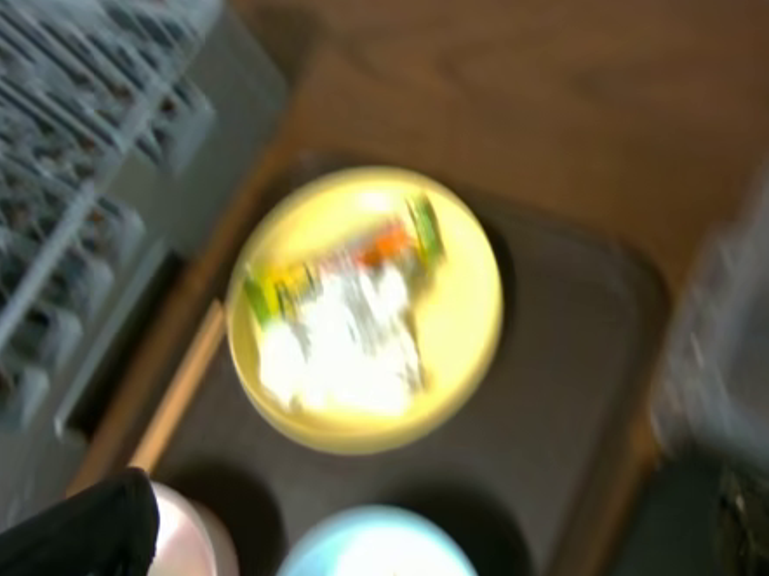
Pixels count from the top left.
**What's the approach-axis offset to the blue bowl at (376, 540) from the fingertips? Tell me briefly.**
Around 16.8 cm forward.

**The blue bowl, relative to the gripper: left side or right side? Tell me briefly.**
I'm going with left.

**Using the camera on my hand, how far up or down is the blue bowl from where I point? Tell me briefly.**
Looks like 18.5 cm down.

**In which direction and by how much should the end effector translate sideways to align with the plate at (348, 200)? Tell me briefly.**
5.4 cm left, more or less.

**If the hand keeps moving straight where it points, how far until the fingertips are level with the plate at (348, 200)? Tell me briefly.**
About 32.2 cm.

